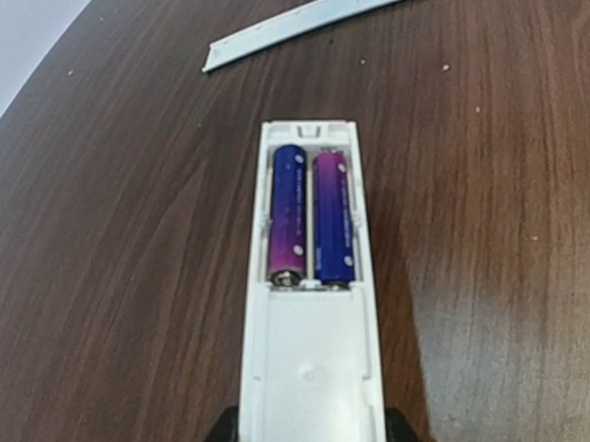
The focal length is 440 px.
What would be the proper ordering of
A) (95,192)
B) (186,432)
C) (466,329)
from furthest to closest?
1. (95,192)
2. (186,432)
3. (466,329)

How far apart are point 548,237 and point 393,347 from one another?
0.058 m

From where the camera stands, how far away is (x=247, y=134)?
208 mm

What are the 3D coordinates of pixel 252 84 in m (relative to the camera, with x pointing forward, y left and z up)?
(0.231, 0.023, 0.074)

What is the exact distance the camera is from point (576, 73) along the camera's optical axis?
142mm

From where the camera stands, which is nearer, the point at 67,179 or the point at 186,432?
the point at 186,432

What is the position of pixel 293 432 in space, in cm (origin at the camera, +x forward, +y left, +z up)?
(7.9, 0.1, -4.1)

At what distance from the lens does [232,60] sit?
0.832ft

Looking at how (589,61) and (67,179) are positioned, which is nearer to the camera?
(589,61)

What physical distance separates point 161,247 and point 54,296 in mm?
80

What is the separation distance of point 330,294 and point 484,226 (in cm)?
6.3

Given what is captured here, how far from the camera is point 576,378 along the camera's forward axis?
3.78 inches

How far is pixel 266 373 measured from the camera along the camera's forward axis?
8.7cm

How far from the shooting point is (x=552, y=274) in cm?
11.3

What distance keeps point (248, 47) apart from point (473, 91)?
14.4 centimetres

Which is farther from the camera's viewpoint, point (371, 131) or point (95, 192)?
point (95, 192)

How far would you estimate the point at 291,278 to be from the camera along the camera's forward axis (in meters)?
0.102

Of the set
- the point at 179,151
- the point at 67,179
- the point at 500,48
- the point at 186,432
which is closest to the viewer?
the point at 186,432

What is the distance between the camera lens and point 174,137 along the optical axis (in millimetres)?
238

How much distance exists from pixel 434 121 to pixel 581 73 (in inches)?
2.55

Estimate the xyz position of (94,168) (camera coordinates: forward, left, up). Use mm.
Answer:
(266, 131, 33)

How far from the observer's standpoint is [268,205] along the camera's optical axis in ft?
0.386

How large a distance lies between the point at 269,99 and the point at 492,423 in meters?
0.175
